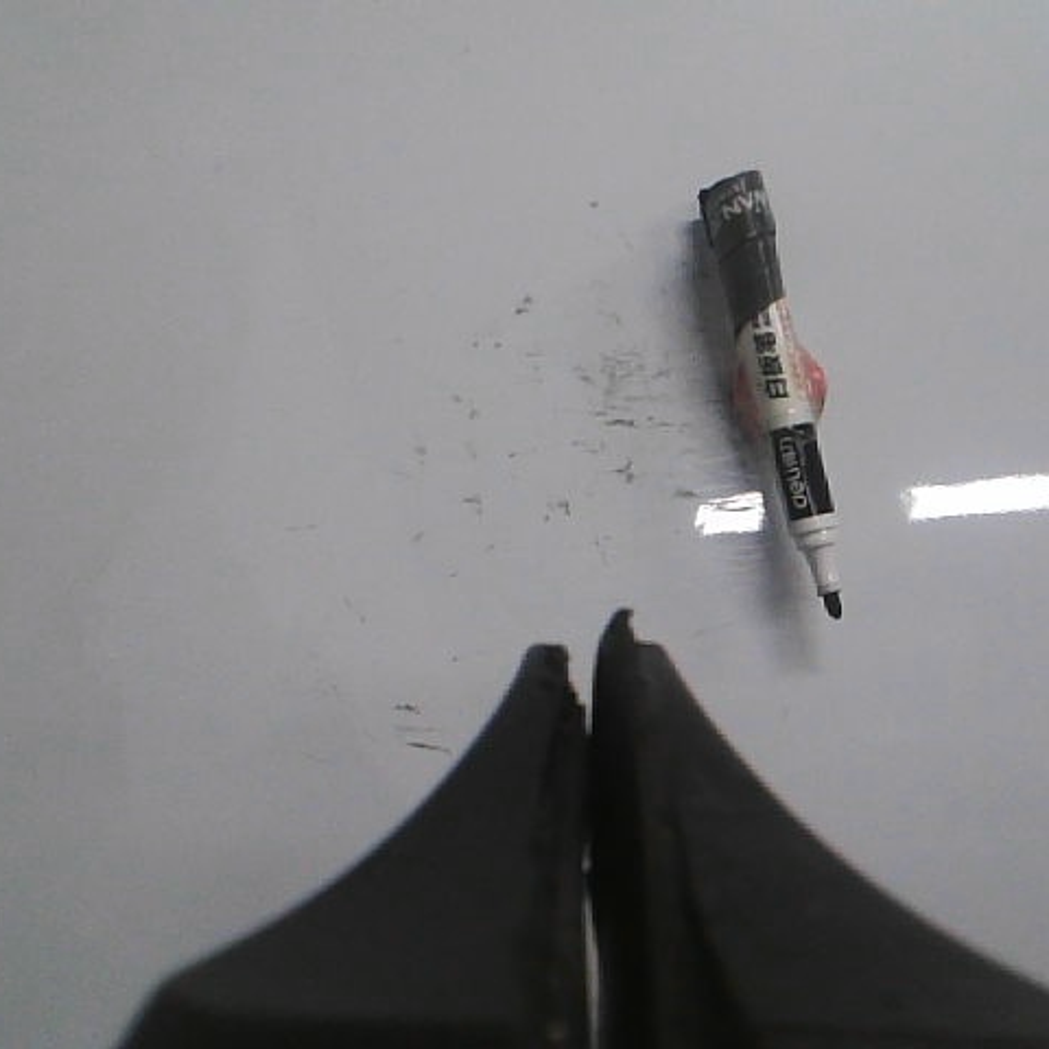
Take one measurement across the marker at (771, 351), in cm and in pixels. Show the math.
True size ≈ 13.7 cm
Edges: (727, 178), (839, 616)
Size in pixels = √((839 - 727)² + (616 - 178)²) = 452 px
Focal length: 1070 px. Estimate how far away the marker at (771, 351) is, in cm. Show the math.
Distance from the camera = focal length × true size / size in pixels = 1070 × 13.7 / 452 = 32.4 cm
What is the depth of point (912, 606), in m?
0.344
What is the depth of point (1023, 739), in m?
0.338
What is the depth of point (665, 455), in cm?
34.7
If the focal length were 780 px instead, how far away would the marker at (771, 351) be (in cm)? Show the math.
Distance from the camera = focal length × true size / size in pixels = 780 × 13.7 / 452 = 23.6 cm
